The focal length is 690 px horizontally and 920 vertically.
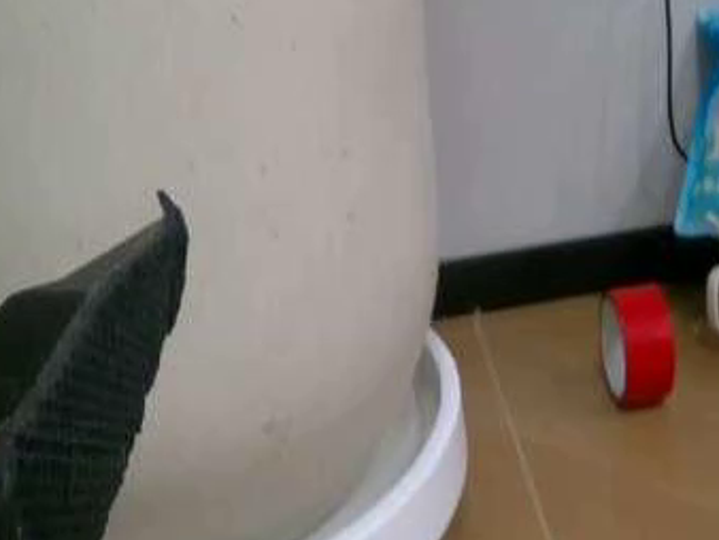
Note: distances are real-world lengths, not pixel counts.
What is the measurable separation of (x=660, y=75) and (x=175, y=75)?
732 mm

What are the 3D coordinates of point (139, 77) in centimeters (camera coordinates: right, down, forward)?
(-10.7, -7.1, 34.3)

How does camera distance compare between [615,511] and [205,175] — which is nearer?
[205,175]

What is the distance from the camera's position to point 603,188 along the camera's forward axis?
91.3 cm

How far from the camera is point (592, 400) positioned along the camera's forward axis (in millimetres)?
727

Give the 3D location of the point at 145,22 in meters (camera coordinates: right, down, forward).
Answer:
(-0.103, -0.091, 0.338)

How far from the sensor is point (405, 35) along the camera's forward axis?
436mm

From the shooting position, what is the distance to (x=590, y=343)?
0.83 meters

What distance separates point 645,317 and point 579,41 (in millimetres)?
320

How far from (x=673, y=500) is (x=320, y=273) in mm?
377

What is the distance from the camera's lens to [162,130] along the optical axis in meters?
0.35

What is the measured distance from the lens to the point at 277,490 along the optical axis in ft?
1.40

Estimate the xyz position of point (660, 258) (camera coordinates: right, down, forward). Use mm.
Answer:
(417, -12, 924)

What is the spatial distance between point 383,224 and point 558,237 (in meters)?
0.56

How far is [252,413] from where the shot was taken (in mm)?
399

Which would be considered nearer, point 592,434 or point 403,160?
point 403,160

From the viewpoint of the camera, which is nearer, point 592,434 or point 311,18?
point 311,18

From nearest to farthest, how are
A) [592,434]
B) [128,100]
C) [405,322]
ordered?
[128,100]
[405,322]
[592,434]

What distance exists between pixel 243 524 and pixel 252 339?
9.5cm

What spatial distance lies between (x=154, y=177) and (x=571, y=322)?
0.65m

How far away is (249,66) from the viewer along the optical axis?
1.179 ft

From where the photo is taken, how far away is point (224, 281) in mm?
375

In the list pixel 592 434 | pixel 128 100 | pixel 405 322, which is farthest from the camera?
pixel 592 434
